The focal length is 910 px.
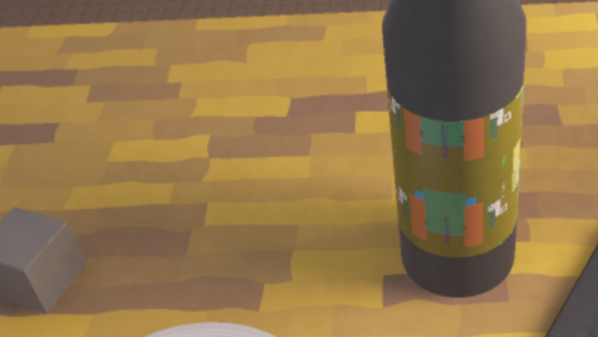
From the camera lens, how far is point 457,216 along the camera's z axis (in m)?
0.52

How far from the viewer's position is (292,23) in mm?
815

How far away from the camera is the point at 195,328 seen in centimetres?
56.9

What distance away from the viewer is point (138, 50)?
32.09 inches

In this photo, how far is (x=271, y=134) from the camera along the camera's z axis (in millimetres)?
712
